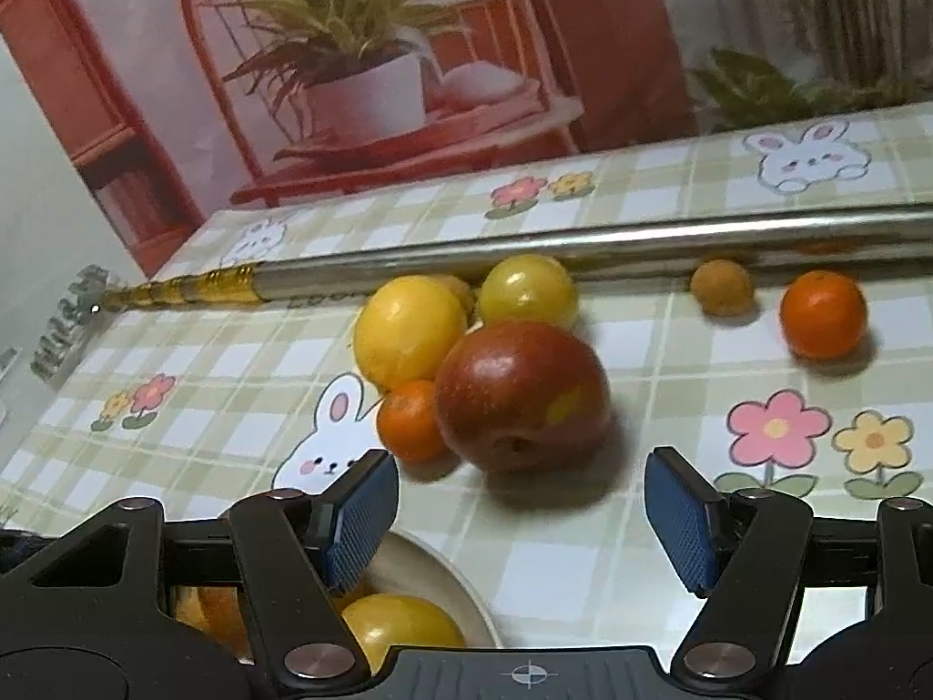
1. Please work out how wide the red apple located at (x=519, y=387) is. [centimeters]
Edge to edge, the red apple located at (x=519, y=387) spans 7.3 centimeters.
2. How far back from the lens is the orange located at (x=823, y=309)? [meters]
The orange located at (x=823, y=309) lies at roughly 0.279 meters from the camera.
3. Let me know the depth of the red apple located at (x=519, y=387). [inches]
The range from the camera to the red apple located at (x=519, y=387) is 10.6 inches.
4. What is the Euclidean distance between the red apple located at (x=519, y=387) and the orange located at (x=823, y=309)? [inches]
Going straight from the red apple located at (x=519, y=387) to the orange located at (x=823, y=309) covers 5.4 inches.
